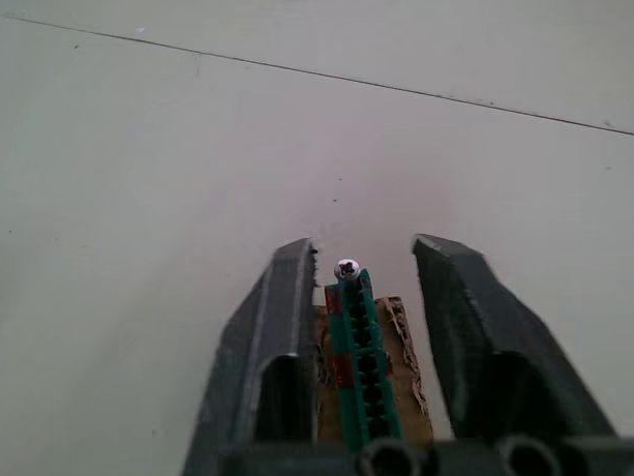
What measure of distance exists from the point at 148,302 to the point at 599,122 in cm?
17.2

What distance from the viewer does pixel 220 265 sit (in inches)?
5.09

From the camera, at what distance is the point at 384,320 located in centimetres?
10.7

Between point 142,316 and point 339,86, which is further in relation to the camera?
point 339,86

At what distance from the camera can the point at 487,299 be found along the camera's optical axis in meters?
0.068

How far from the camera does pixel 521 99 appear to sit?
6.34 inches

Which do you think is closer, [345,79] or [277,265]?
[277,265]

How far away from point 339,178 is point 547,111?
0.087 metres

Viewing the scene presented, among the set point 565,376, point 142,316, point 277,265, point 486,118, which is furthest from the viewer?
point 486,118

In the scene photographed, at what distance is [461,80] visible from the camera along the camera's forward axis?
0.172m

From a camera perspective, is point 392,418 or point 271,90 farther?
point 271,90

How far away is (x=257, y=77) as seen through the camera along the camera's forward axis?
18.8cm

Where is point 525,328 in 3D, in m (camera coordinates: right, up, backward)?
(0.033, -0.014, -0.063)

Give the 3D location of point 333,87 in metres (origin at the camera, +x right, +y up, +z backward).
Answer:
(0.007, 0.066, -0.177)

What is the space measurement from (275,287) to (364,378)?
0.032 metres

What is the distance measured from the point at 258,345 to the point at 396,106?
13.1cm

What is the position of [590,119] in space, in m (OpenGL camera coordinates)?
(0.104, 0.045, -0.151)

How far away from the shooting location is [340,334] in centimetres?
9.6

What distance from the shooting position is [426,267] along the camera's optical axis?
0.096 metres

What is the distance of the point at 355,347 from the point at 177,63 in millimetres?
177

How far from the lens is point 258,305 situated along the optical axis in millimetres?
71

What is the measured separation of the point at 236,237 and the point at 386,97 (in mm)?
88

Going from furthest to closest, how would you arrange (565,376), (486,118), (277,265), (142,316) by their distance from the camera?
(486,118) → (142,316) → (277,265) → (565,376)
